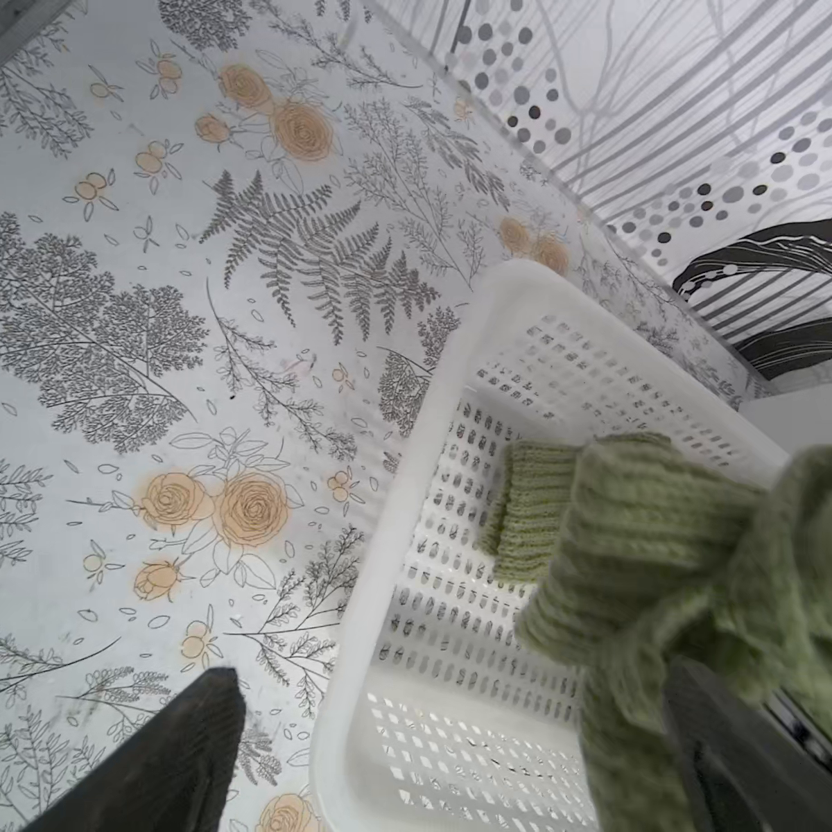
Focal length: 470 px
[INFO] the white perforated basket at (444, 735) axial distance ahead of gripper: 12.5 centimetres
